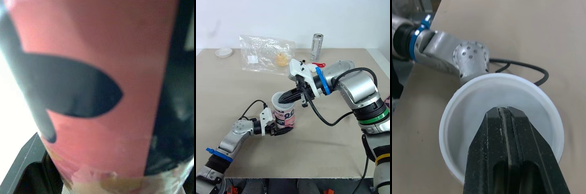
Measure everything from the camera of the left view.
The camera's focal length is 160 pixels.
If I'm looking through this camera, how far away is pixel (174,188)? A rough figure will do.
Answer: Approximately 6 cm.
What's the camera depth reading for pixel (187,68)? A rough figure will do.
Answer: The depth is 3 cm.
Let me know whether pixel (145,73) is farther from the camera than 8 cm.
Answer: no
